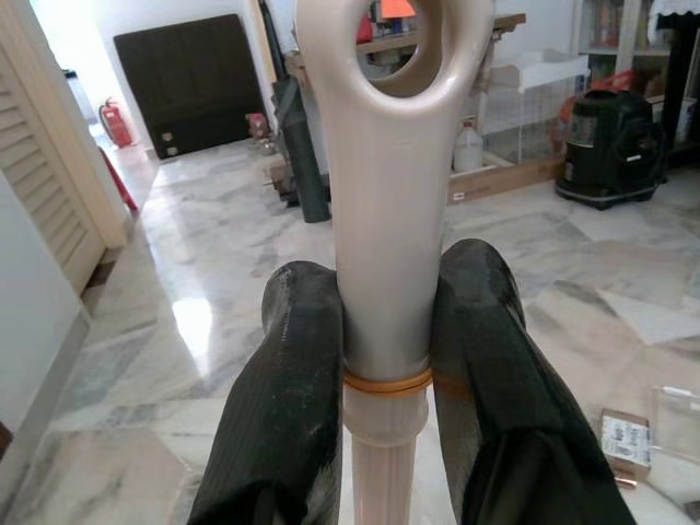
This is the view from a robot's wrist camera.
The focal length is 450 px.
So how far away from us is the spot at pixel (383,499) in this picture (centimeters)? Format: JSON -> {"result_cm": 12.6}
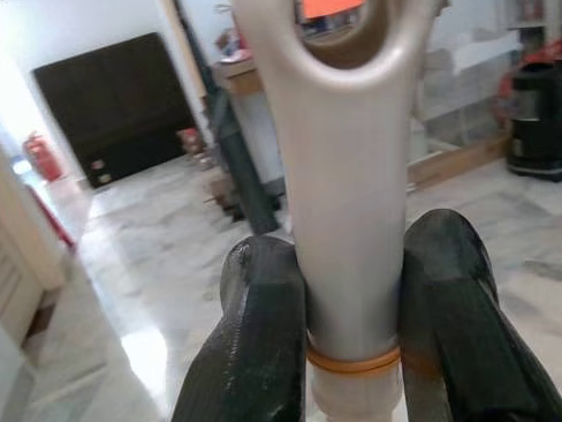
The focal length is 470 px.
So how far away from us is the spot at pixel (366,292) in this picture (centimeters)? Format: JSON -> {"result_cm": 8.3}
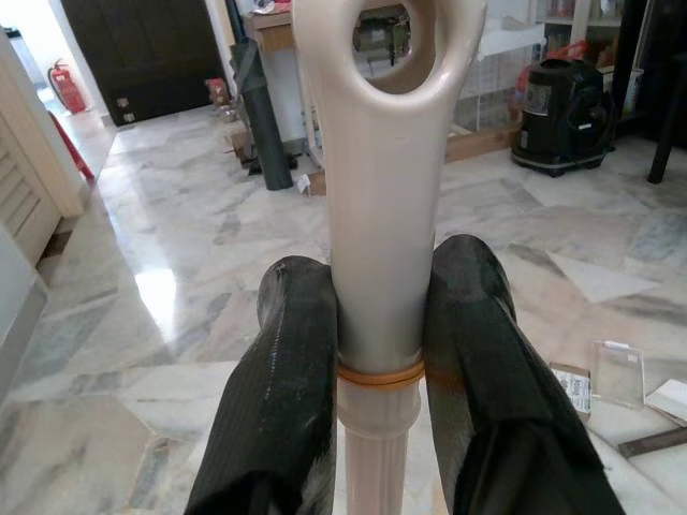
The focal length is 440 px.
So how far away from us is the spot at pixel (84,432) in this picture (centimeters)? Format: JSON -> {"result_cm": 103.5}
